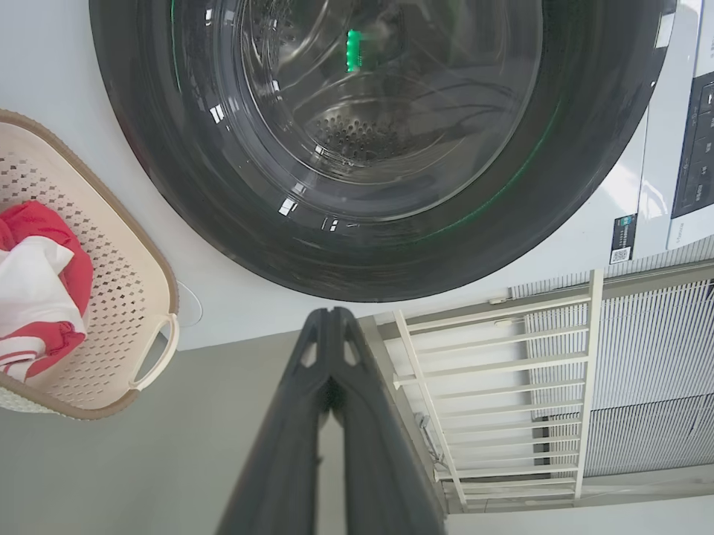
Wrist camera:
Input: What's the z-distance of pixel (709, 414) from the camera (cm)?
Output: 189.2 centimetres from the camera.
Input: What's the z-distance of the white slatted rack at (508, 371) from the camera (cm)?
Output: 176.7 centimetres from the camera.
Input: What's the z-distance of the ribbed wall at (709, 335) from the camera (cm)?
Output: 167.5 centimetres from the camera.
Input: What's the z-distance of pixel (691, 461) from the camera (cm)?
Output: 206.2 centimetres from the camera.
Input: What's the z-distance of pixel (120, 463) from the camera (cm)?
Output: 49.5 centimetres from the camera.
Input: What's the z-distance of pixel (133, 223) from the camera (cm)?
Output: 44.4 centimetres from the camera.
